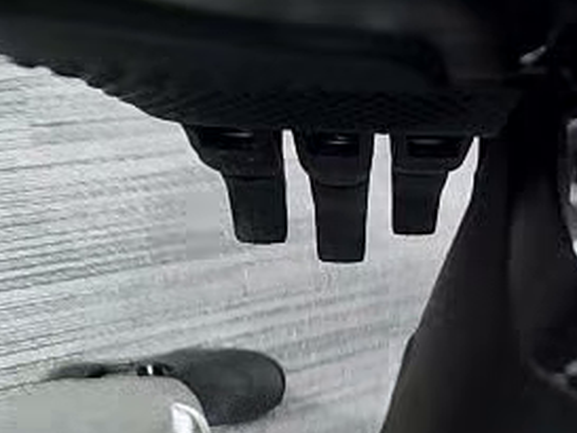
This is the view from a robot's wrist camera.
Less than 1000 mm from the camera: is that where the point at (364, 324) is? Reply YES or NO.
Answer:
YES
please estimate depth for the point at (402, 93)
Answer:
Approximately 77 mm.
In three-dimensional space, how far apart are the point at (11, 288) and the point at (222, 377)?
Answer:
Roughly 189 mm in a straight line.
Which sits in front relative to the camera, the point at (203, 193) or the point at (91, 70)?
Answer:
The point at (91, 70) sits closer.
Could you check which is nearer to the camera, the point at (11, 288) or the point at (518, 383)?
Answer:
The point at (518, 383) is closer.
what depth is the point at (222, 377) at
Answer:
It's 572 mm away.
